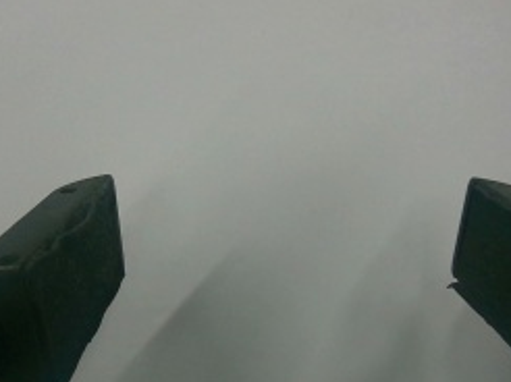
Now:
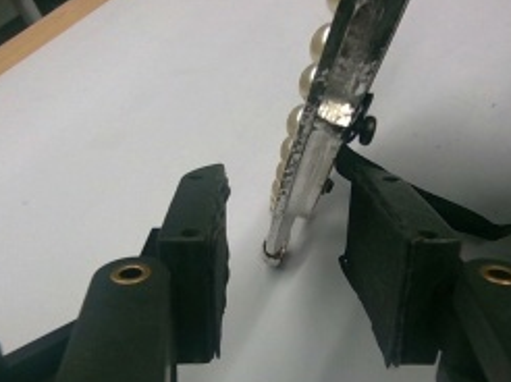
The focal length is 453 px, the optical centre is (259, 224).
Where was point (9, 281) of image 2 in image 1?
out of view
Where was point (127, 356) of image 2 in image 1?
on the gripper
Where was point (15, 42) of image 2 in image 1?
out of view
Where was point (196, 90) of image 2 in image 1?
out of view
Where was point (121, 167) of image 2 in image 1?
out of view
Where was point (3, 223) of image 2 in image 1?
out of view
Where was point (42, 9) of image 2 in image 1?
out of view
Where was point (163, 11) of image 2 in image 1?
out of view
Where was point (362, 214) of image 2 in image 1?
on the gripper
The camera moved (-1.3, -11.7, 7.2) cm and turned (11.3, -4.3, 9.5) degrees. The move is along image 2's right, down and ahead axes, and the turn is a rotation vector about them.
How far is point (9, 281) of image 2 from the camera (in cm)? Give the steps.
Same point in image 1: out of view, so can't triangulate
Estimated depth ≈ 18.6 cm
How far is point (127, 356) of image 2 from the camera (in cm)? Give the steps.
Same point in image 1: it moves with the camera, so can't triangulate
Estimated depth ≈ 6.0 cm
